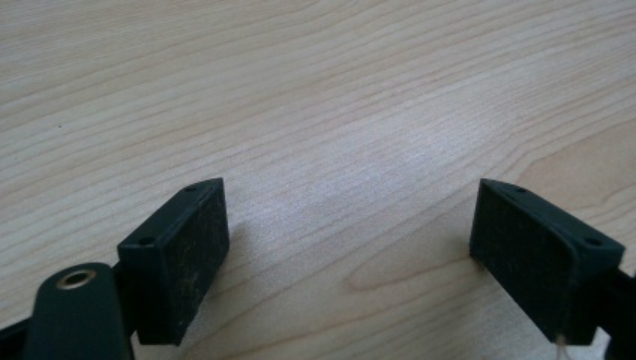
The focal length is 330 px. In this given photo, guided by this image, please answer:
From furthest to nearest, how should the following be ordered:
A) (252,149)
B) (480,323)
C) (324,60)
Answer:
(324,60) > (252,149) > (480,323)

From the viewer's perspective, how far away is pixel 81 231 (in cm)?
10.7

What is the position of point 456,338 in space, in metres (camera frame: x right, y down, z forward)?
(0.040, 0.045, 0.092)

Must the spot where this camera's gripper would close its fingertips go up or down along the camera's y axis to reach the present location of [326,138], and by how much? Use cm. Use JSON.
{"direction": "up", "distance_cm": 2.3}

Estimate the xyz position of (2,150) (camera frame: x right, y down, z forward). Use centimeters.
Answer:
(-11.9, -1.1, 12.2)

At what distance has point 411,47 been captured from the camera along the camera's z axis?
148mm

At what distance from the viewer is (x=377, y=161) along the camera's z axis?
0.392 ft

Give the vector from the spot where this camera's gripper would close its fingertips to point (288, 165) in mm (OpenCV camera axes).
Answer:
(-20, -13, 5)

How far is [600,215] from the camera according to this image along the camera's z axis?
109mm

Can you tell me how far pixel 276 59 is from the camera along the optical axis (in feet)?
0.473

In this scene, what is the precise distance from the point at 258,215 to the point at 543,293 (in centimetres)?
8.0

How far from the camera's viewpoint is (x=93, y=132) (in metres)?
0.126

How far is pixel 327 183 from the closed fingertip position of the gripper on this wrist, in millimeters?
9

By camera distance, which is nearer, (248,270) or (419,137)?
(248,270)

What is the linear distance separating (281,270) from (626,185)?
124 millimetres

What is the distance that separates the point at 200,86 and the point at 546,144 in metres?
0.140

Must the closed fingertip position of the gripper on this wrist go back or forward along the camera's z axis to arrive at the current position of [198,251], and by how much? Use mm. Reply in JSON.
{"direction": "back", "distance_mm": 39}

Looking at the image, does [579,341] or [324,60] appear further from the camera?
[324,60]

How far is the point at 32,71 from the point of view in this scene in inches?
5.55

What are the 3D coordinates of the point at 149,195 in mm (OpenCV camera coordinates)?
(-59, 5, 113)

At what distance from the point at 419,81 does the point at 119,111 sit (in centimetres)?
12.4

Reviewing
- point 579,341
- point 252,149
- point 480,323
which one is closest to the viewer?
point 579,341

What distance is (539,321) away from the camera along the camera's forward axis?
0.226 feet

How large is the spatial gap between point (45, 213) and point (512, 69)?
0.624 ft

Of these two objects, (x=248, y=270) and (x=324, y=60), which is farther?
(x=324, y=60)

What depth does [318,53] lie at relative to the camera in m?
0.146
